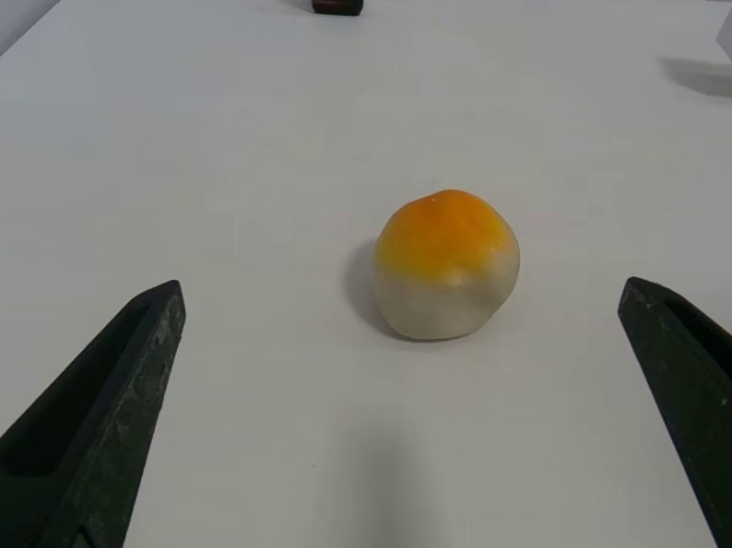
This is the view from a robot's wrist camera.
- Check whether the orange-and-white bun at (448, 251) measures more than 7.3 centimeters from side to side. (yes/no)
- No.
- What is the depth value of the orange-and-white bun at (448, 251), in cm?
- Roughly 21.4 centimeters from the viewpoint.
